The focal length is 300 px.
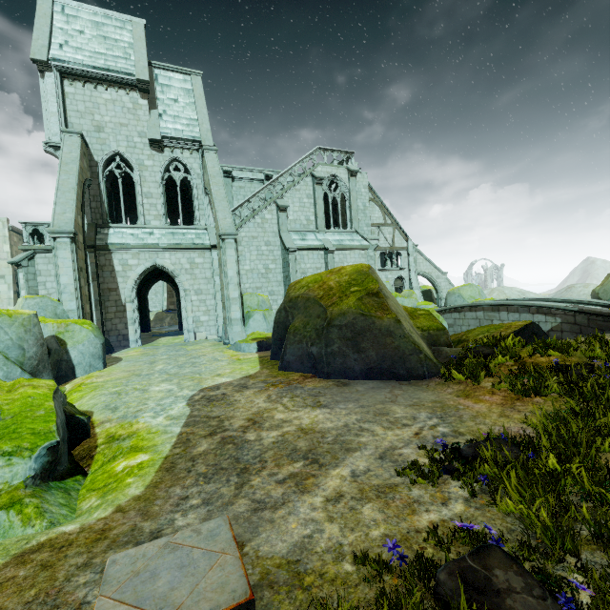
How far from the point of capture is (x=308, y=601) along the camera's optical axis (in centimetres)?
214

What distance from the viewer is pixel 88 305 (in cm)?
1446

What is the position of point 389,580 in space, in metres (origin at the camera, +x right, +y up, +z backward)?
(0.63, -2.06, -2.27)

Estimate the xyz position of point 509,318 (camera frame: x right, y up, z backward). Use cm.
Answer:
(1293, -87, -1930)

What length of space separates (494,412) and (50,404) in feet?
24.4

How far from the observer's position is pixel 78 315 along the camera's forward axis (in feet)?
43.1

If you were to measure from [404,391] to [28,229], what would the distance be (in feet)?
68.0

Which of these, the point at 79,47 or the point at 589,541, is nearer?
the point at 589,541

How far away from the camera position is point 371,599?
2133mm

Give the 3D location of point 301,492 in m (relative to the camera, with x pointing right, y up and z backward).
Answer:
(-0.04, -2.19, -3.56)

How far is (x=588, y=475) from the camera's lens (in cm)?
279

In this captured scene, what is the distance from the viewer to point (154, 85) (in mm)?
19922

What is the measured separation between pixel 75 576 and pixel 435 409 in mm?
5392

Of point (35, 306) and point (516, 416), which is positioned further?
point (35, 306)

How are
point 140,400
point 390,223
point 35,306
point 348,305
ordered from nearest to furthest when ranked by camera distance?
1. point 140,400
2. point 348,305
3. point 35,306
4. point 390,223

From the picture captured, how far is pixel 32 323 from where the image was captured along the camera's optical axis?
9.33 m

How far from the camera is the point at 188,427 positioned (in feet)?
18.9

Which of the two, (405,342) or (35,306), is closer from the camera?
(405,342)

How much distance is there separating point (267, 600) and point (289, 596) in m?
0.16

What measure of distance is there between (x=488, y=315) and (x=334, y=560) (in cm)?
2178

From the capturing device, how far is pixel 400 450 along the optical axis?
4359 mm

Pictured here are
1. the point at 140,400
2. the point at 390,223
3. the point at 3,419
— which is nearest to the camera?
the point at 3,419

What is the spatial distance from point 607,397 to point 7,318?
1394cm
